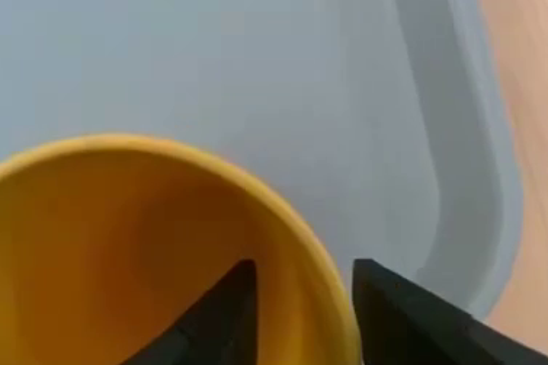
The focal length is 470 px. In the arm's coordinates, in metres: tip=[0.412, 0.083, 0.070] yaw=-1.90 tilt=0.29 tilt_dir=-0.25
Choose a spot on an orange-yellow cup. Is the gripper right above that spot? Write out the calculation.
Orange-yellow cup: at (26, 322)
Going straight down, the gripper lands at: (312, 285)
Offset right in the image ≈ -0.070 m
Offset up in the image ≈ -0.010 m
Image right, in the arm's axes = (cos(yaw), sin(yaw)) = (cos(-1.90), sin(-1.90)) = (-0.323, -0.946)
Image up, in the arm's axes = (-sin(yaw), cos(yaw)) = (0.946, -0.323)
Move = offset right × image right + offset up × image up = -0.070 × (-0.323, -0.946) + (-0.010) × (0.946, -0.323) = (0.013, 0.069) m
New position = tip + move = (0.412, 0.083) + (0.013, 0.069) = (0.425, 0.152) m
Distance to move = √(0.013² + 0.069²) = 0.070 m
Lined up (within 0.02 m)? 0.070 ≥ 0.02, so no
